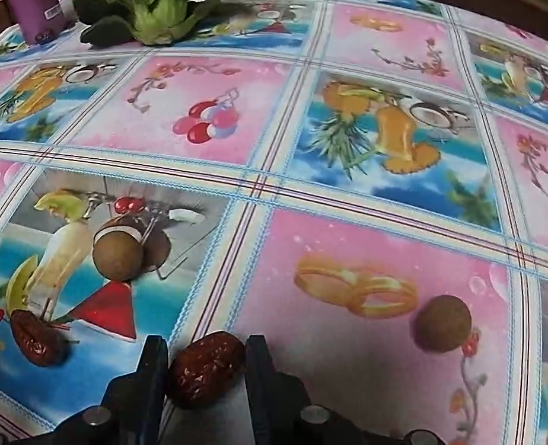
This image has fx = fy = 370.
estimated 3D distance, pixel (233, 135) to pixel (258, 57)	10 centimeters.
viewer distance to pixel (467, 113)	23 centimeters.
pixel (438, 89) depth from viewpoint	25 centimeters.
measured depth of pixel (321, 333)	13 centimeters.
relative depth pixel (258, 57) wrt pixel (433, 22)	-5 centimeters.
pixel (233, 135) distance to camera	20 centimeters.
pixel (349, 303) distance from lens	14 centimeters.
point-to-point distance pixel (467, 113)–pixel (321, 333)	20 centimeters.
